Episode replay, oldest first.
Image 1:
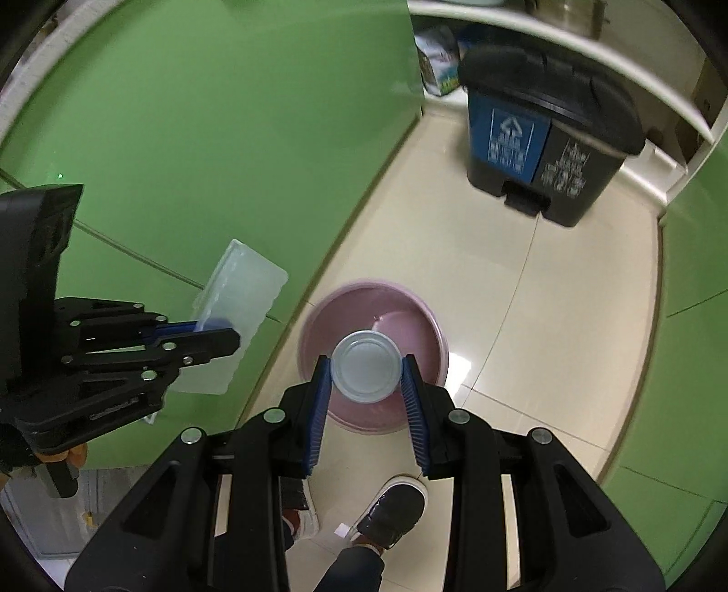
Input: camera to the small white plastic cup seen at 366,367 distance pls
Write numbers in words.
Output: Five inches.
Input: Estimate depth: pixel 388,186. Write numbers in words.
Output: Thirty inches.
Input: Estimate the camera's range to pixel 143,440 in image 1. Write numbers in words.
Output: Fourteen inches.
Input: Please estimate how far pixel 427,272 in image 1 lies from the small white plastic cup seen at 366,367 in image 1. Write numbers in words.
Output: Twenty-three inches.
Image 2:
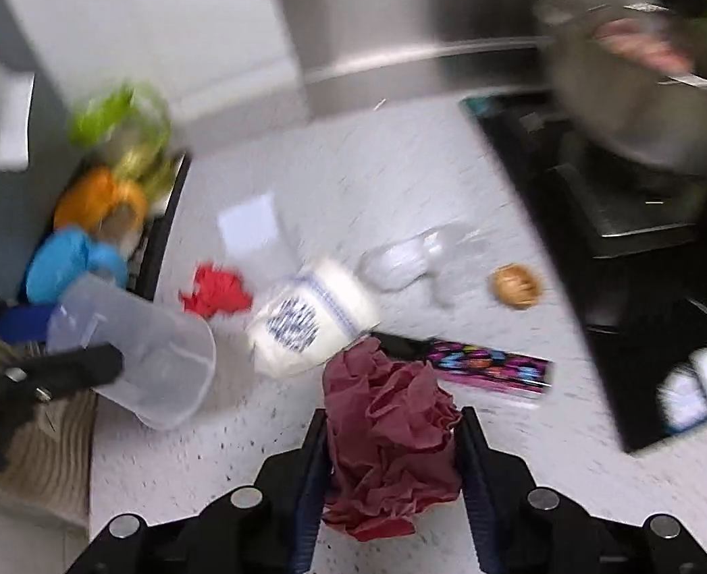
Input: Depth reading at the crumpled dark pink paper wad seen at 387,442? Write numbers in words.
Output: Four inches.
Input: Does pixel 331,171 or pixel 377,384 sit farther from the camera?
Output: Pixel 331,171.
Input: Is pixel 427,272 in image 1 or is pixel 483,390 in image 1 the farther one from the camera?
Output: Pixel 427,272 in image 1.
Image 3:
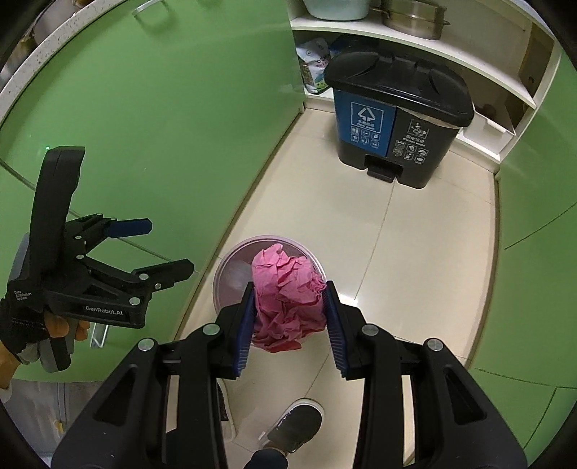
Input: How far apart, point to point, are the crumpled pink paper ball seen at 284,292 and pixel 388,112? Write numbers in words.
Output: Twenty-one inches.
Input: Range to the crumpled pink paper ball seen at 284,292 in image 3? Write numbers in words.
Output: Four inches.
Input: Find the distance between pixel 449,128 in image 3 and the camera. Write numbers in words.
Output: Sixteen inches.
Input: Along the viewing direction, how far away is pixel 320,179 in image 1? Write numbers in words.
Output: Twenty-one inches.
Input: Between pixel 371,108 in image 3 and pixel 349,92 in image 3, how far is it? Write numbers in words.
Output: Three inches.
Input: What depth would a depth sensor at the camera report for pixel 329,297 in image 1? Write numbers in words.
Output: Thirteen inches.
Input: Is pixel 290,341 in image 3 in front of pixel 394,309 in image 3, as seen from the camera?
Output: Yes.
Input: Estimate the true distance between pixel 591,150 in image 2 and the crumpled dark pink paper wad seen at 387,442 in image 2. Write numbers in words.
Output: Fifteen inches.
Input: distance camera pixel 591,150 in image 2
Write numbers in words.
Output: Fourteen inches.
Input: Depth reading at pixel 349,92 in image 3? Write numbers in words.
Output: Eighteen inches.
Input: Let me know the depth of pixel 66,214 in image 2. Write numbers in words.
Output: Fourteen inches.
